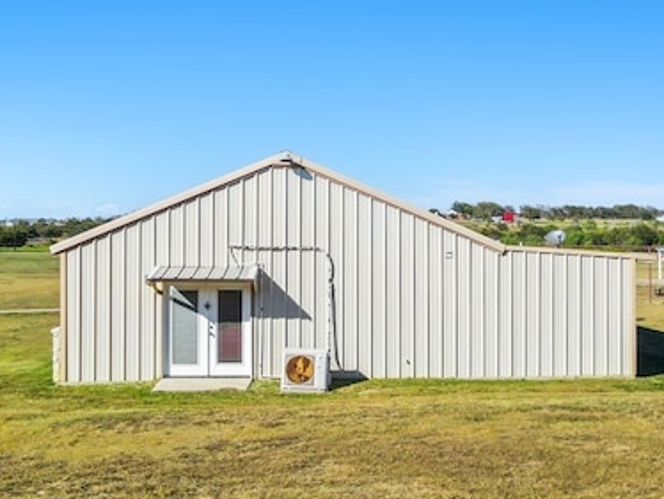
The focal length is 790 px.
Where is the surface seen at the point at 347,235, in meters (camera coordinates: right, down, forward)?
(0.33, -0.31, 17.16)

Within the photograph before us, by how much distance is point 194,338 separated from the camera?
17.1 meters

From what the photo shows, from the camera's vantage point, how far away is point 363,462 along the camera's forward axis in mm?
10420

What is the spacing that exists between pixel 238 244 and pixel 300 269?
146 centimetres

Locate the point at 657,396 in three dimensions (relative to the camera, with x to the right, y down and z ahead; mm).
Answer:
(5988, 2702, 14767)

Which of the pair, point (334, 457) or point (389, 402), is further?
point (389, 402)

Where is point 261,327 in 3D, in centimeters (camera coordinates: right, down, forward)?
(-153, 169, 1721)

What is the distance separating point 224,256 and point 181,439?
5940 millimetres

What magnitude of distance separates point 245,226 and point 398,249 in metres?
3.36

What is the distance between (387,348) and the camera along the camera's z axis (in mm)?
17210

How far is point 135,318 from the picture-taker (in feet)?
55.5

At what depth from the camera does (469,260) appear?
17.2 m

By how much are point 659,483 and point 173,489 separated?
5.68m

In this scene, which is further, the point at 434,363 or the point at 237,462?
the point at 434,363

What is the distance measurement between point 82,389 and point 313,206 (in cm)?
610

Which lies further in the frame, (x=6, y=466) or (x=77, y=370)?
(x=77, y=370)

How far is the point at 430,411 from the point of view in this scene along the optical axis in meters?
13.6

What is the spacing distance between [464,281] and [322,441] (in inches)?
263

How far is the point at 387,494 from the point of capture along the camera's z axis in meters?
9.10

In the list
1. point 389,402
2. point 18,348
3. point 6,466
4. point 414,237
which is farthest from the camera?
point 18,348

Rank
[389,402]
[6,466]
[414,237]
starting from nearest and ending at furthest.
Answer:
1. [6,466]
2. [389,402]
3. [414,237]

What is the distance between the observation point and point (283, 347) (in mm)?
17214

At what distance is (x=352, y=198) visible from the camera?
17.2 m
